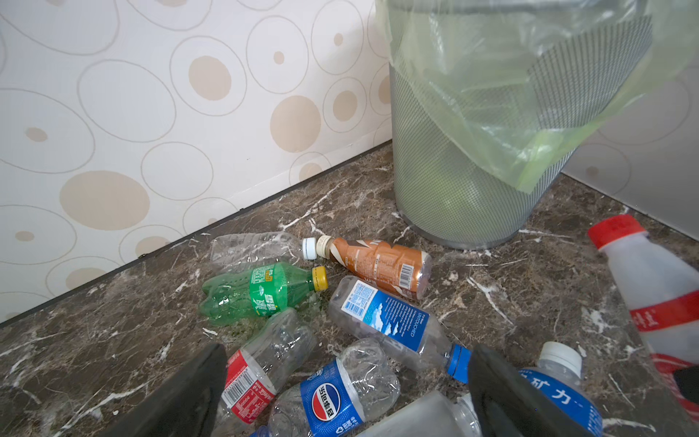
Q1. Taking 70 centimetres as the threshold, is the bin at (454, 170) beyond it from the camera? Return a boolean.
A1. false

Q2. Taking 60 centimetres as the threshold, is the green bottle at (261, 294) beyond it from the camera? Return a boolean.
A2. false

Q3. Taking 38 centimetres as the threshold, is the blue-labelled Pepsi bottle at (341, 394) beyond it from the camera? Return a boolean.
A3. false

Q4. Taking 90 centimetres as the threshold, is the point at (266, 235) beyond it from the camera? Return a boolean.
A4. false

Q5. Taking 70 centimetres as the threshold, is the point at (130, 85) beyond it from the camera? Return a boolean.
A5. false

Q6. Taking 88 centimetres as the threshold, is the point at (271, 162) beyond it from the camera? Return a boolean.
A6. false

